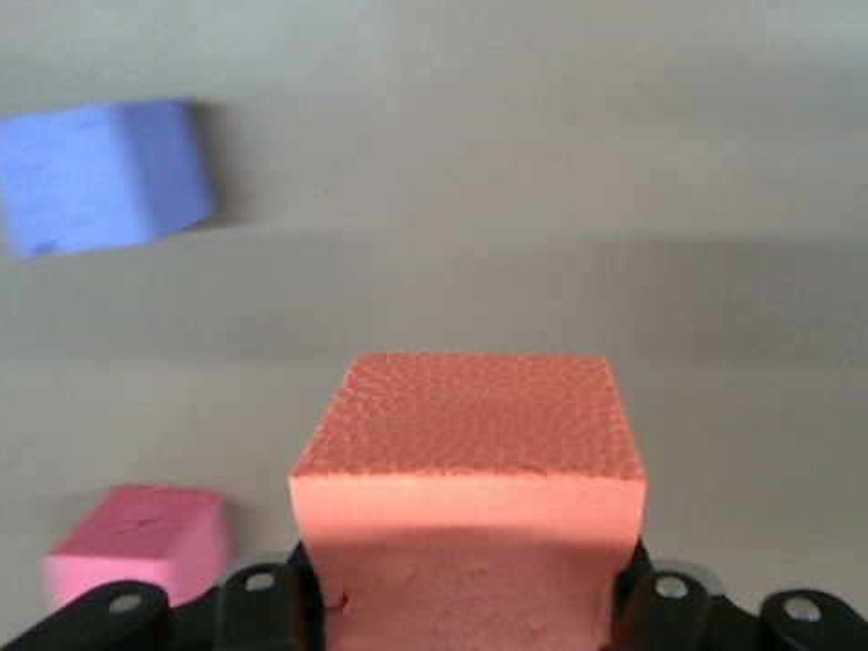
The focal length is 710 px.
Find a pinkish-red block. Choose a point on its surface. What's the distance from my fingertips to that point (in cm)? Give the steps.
Where the fingertips would meet: pixel (479, 546), depth ≈ 16.4 cm
Pinkish-red block: pixel (135, 546), depth ≈ 36.1 cm
Forward = object depth - fingertip depth = 36.1 - 16.4 = 19.7 cm
Right of the fingertips ≈ -19.0 cm
Down from the fingertips ≈ 7.5 cm
Total distance = sqrt(forward^2 + right^2 + down^2) = sqrt(19.7^2 + (-19.0)^2 + 7.5^2) = 28.4 cm
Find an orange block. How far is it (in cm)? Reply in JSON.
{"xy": [467, 535], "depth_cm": 11.7}
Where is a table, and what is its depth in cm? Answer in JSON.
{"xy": [755, 106], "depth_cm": 33.7}
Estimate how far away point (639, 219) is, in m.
0.35
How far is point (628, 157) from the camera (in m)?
0.34
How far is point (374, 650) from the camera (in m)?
0.12
